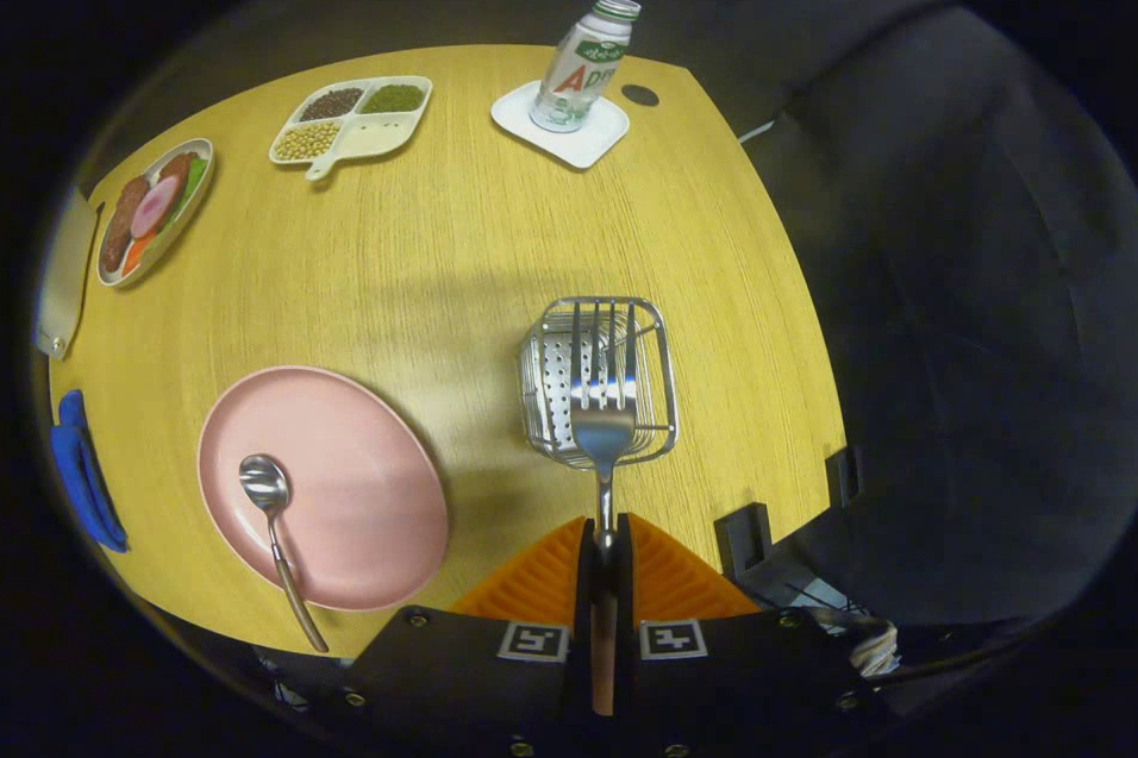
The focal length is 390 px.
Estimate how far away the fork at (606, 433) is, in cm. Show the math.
True size ≈ 2.1 cm
Opposite edges: (574, 433), (633, 433)
Size in pixels = 633 - 574 = 59 px
Depth = focal length · true size / size in pixels = 390 · 2.1 / 59 = 13.9 cm
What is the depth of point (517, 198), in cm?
32.5
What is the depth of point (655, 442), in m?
0.325
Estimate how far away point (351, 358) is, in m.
0.249
